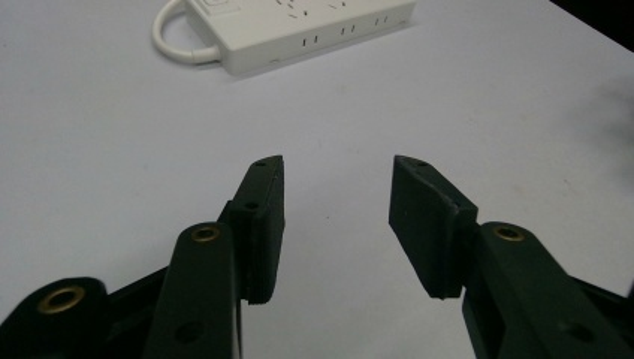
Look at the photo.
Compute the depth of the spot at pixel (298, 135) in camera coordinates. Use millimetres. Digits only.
236
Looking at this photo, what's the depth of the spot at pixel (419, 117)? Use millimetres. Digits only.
266
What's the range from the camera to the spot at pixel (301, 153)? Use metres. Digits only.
0.227
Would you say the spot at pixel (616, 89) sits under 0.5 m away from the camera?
yes
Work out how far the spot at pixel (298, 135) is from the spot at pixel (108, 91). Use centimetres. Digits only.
14.0
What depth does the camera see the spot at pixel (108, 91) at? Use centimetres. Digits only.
23.2
